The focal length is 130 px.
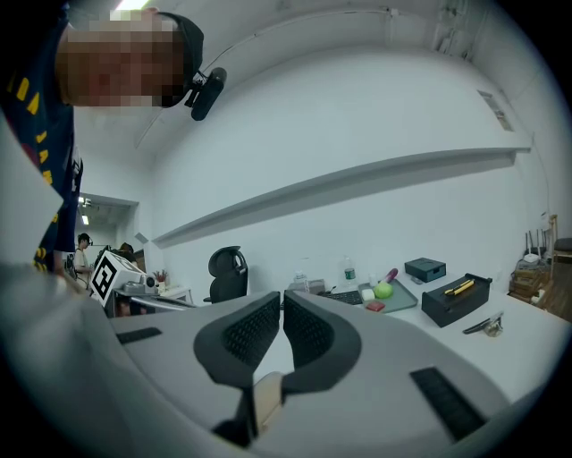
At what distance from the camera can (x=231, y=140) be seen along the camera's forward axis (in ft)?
3.595

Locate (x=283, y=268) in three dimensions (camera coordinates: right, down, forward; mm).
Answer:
(-15, 328, 1015)

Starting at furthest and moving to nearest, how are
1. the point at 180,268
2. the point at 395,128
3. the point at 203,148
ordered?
the point at 180,268 > the point at 203,148 > the point at 395,128

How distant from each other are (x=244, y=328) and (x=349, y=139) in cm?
103.0

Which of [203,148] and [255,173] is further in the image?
[203,148]

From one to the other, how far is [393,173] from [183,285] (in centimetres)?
255.1

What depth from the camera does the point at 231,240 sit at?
121.1 centimetres

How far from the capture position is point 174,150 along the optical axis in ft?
4.967

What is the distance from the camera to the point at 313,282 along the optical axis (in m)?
0.886

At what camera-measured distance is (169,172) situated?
1509mm

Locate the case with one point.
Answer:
(444, 307)

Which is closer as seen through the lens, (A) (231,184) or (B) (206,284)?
(A) (231,184)

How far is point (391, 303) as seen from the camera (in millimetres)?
464

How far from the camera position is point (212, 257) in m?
0.707

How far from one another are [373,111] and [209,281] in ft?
6.987

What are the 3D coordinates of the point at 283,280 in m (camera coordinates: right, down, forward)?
(-0.015, 0.420, 1.006)

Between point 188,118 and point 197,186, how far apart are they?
1391 mm

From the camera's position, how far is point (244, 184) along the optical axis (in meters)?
1.009
